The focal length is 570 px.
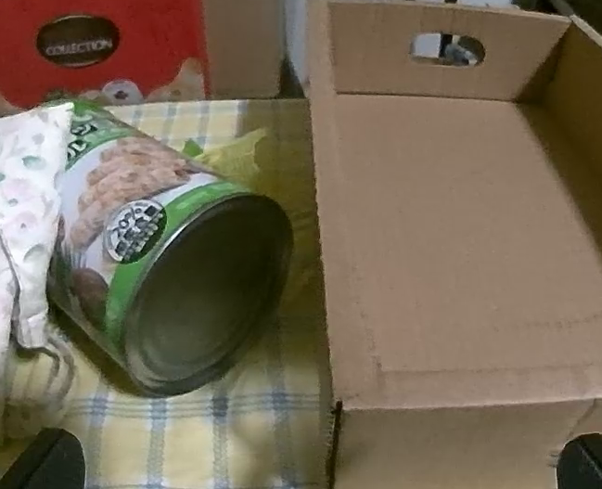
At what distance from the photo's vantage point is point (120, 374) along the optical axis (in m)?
0.275

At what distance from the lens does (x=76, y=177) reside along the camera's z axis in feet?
0.781

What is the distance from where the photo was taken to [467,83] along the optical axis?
470 mm

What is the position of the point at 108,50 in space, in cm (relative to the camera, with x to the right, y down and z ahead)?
(-24.9, -25.1, 68.0)

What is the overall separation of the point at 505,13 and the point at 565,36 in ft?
0.193

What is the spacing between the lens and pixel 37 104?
2.371ft

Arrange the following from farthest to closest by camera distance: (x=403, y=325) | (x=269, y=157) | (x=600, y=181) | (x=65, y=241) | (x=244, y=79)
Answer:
(x=244, y=79) → (x=600, y=181) → (x=269, y=157) → (x=403, y=325) → (x=65, y=241)

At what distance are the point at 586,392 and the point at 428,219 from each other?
21.0 cm

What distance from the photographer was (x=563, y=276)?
12.63 inches

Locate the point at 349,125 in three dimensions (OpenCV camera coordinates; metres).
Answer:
(0.037, -0.094, 0.443)

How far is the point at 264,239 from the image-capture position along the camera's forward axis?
26.3cm

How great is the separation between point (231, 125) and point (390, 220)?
0.163 meters

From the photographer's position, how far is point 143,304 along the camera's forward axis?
20.8 centimetres

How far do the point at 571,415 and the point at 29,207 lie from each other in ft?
0.714

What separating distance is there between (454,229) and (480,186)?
0.055 metres

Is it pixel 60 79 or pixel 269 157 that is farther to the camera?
pixel 60 79

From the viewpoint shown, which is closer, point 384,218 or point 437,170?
point 384,218

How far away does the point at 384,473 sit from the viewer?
19.2 centimetres

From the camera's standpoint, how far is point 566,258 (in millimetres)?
332

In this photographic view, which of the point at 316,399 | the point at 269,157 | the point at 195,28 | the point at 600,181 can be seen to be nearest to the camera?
the point at 316,399

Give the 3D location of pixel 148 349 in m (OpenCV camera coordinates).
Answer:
(-0.063, 0.043, 0.226)

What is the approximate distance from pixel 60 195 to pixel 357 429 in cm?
16.1
